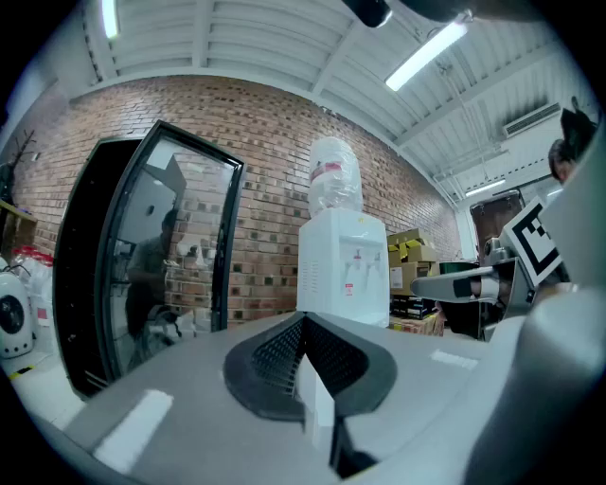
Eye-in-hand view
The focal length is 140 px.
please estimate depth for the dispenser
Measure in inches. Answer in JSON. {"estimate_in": 18.5}
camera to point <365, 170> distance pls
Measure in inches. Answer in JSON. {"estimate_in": 51.6}
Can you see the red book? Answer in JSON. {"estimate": false}
